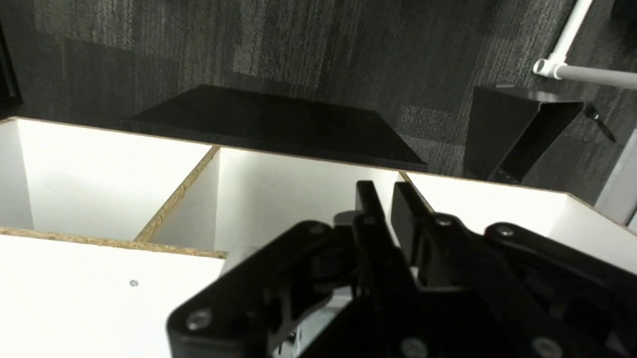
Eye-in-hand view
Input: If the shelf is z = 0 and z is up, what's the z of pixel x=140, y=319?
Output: about 0.0 centimetres
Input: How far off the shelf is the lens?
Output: about 25.3 centimetres
